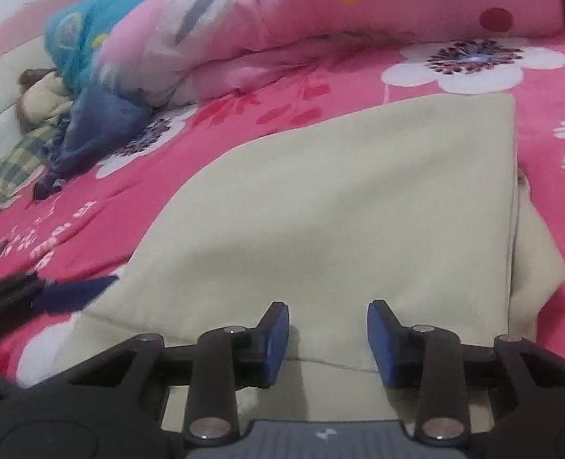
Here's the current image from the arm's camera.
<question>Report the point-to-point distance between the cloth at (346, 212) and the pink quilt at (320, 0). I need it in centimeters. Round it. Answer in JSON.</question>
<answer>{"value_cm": 47}</answer>
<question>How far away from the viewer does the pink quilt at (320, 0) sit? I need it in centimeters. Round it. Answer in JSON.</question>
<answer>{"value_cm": 51}</answer>
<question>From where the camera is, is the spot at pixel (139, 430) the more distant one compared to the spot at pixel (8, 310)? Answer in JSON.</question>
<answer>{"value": false}</answer>
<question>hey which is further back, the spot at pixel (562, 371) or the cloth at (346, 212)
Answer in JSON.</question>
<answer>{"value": "cloth at (346, 212)"}</answer>
